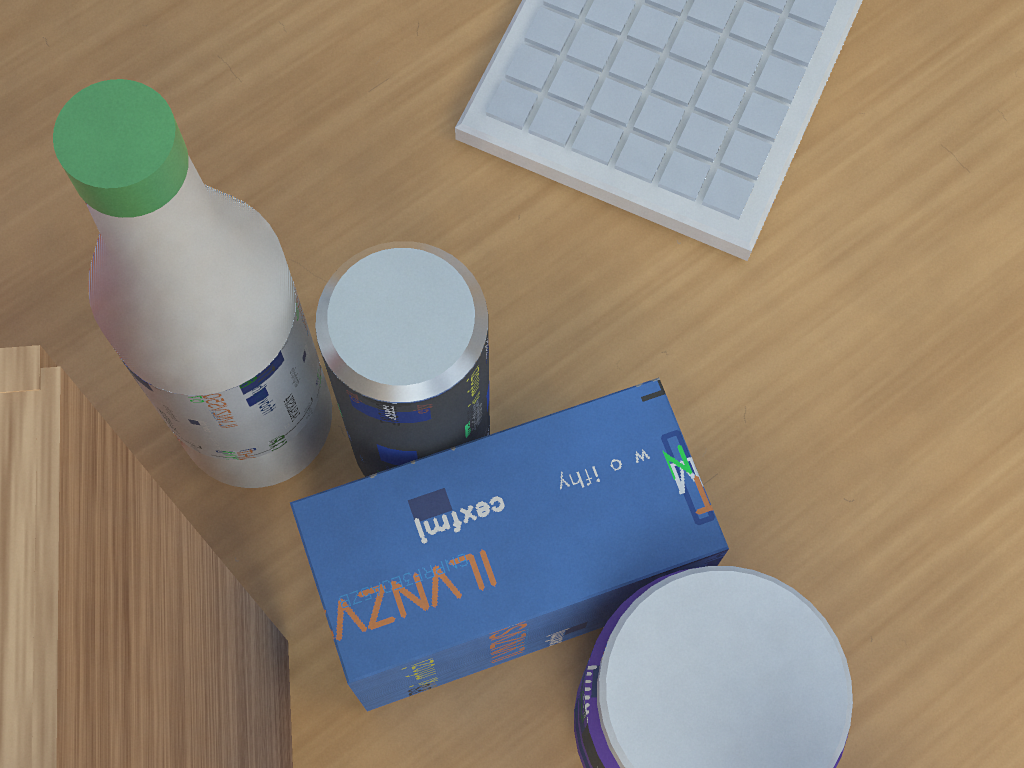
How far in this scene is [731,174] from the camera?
0.609 metres

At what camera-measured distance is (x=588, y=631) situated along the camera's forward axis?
0.565 meters

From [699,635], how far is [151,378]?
0.186 meters

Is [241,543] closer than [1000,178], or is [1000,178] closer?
[241,543]

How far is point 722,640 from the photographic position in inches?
18.45

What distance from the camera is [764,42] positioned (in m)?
0.629

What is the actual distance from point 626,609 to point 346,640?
0.090m

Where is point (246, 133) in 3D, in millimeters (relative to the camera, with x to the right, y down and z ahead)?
(-110, -104, 632)

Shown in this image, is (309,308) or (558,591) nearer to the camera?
(558,591)

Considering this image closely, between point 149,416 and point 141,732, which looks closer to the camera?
point 141,732

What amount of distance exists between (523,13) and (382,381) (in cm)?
24.0

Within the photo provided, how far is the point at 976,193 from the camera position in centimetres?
62.6

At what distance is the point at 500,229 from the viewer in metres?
0.619

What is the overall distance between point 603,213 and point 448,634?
8.23 inches

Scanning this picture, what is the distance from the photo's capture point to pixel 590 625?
0.552 m

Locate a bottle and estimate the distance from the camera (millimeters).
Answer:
[193,292], 428 millimeters

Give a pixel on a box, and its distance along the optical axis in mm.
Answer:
(505, 542), 498 mm

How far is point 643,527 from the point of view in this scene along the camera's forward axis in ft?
1.640

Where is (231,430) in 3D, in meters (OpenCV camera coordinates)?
(-0.094, 0.016, 0.512)
